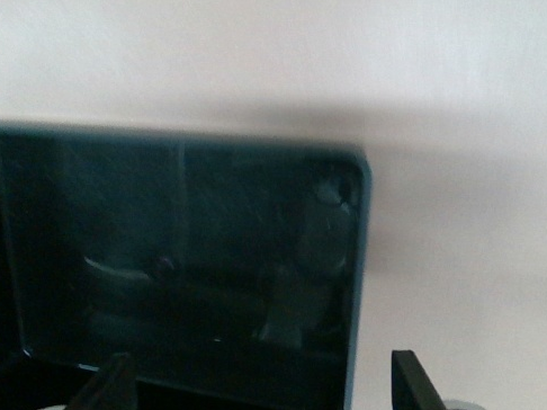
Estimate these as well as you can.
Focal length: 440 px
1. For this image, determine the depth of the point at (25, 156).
37.3 cm
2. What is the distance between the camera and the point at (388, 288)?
31.5 cm
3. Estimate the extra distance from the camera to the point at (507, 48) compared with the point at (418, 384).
13.5 cm
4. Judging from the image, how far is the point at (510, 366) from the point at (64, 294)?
37.3 cm
